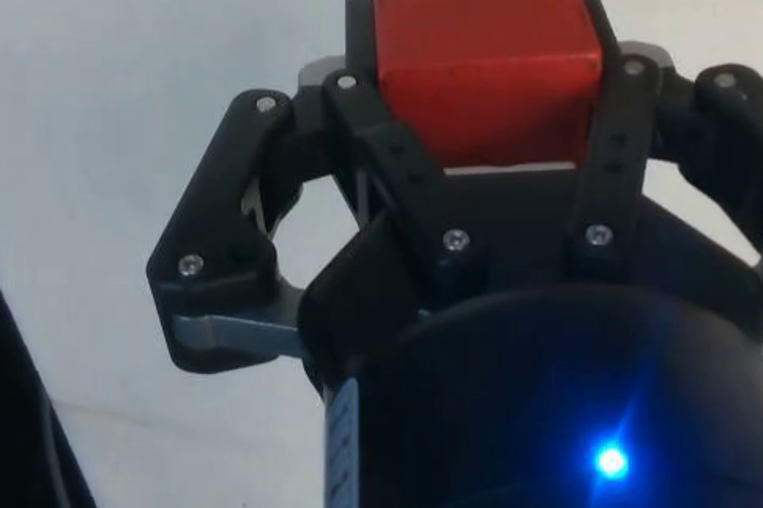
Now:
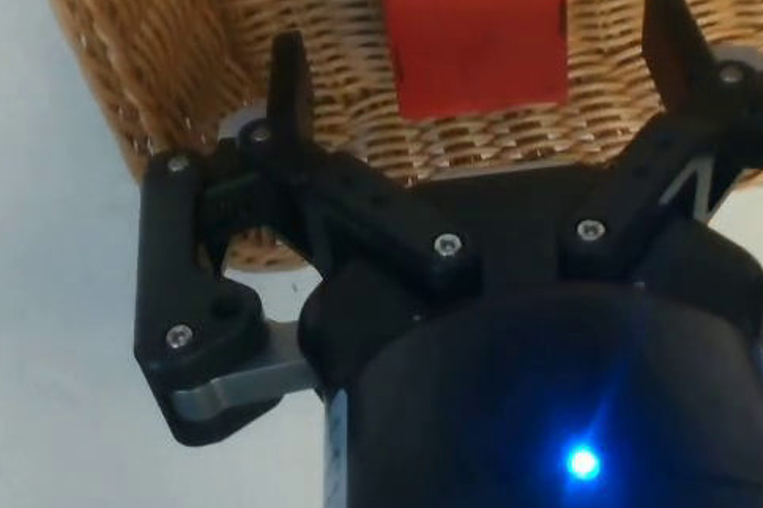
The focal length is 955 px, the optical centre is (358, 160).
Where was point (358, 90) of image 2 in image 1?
out of view
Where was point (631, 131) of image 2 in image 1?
out of view
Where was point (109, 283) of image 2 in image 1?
[287, 4]
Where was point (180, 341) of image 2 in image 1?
moved
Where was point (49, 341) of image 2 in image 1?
[219, 58]
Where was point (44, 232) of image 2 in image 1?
out of view
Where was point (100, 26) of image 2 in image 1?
out of view
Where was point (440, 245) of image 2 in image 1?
moved
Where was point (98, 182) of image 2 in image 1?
out of view
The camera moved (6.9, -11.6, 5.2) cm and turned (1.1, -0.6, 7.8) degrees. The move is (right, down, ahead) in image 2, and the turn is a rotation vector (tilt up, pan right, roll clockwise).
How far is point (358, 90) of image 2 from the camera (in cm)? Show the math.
In image 1: out of view, so can't triangulate
Depth ≈ 34.4 cm
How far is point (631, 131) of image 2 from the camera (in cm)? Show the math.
In image 1: out of view, so can't triangulate
Depth ≈ 32.2 cm
